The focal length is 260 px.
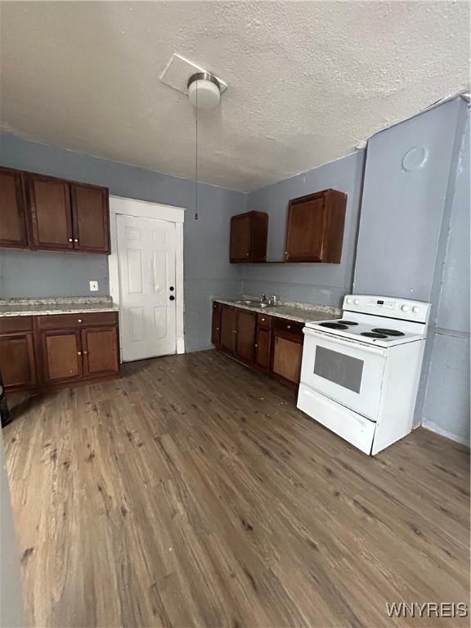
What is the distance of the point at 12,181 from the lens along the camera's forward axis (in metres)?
2.50

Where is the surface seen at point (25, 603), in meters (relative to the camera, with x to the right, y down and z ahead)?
(-0.86, 1.18, 1.06)

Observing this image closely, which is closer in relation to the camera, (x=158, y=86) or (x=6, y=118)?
(x=158, y=86)

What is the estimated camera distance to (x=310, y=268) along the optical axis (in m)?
3.39

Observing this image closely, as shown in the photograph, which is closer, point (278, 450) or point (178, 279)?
point (278, 450)

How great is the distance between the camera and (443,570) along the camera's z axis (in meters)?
1.25

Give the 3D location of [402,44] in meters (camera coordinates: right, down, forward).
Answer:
(0.95, -1.53, 1.48)

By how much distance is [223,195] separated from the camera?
13.6ft

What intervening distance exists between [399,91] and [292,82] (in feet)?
2.54

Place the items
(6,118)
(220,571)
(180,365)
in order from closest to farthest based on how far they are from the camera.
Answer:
1. (220,571)
2. (6,118)
3. (180,365)

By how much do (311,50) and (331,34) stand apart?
13 cm

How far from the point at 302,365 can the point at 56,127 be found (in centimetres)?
327

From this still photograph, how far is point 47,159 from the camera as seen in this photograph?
2.85 metres

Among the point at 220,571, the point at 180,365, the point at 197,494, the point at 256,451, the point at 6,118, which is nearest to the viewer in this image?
the point at 220,571

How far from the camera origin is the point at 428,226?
212 cm

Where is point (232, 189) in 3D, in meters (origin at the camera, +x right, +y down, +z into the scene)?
(-0.05, -2.01, 4.17)

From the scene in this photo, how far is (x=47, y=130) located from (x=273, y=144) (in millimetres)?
2212

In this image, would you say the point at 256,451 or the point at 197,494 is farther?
the point at 256,451

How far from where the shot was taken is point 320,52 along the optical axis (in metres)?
1.54

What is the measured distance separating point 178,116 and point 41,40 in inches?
37.2

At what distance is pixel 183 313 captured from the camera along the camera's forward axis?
404cm

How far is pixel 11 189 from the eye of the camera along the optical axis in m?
2.50

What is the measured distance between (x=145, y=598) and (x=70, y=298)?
9.73 feet
